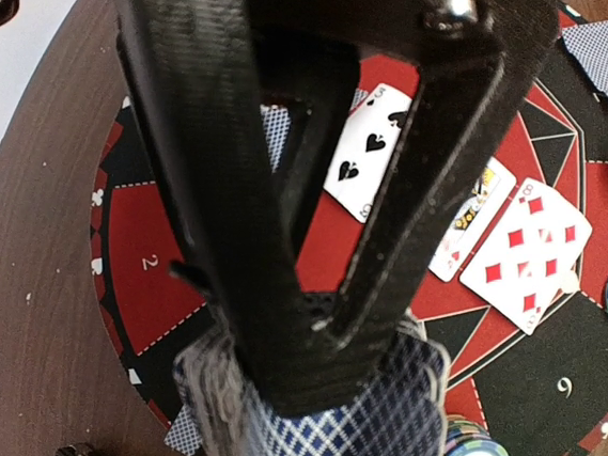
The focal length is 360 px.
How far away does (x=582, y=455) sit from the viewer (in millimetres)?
155

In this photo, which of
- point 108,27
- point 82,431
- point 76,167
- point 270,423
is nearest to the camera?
point 270,423

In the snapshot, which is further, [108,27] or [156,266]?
[108,27]

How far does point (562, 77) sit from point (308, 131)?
247 mm

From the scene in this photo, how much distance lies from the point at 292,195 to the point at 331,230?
13.4 centimetres

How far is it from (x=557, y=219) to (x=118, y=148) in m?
0.341

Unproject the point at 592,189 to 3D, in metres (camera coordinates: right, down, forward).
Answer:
(0.198, -0.027, 0.191)

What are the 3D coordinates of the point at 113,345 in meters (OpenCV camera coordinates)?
(-0.148, 0.091, 0.242)

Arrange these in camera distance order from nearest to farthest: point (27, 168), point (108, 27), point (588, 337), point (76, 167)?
1. point (588, 337)
2. point (76, 167)
3. point (27, 168)
4. point (108, 27)

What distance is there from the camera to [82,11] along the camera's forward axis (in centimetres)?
36.8

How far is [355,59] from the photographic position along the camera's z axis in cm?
9.5

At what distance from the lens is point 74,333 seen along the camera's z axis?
0.839ft

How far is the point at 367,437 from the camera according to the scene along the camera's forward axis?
0.182 ft

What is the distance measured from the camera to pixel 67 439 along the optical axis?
0.238 meters

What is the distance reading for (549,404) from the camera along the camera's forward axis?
0.170 m

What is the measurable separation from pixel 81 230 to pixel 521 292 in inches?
13.38

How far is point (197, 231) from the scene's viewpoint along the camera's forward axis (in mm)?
37

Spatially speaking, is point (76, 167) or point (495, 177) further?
point (76, 167)

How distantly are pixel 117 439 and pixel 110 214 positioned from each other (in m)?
0.185

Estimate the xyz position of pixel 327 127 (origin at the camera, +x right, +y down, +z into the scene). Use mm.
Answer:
(6, -27, 95)

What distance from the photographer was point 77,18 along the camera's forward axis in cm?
36.6

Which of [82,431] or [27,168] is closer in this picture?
[82,431]

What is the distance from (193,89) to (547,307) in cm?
23.1
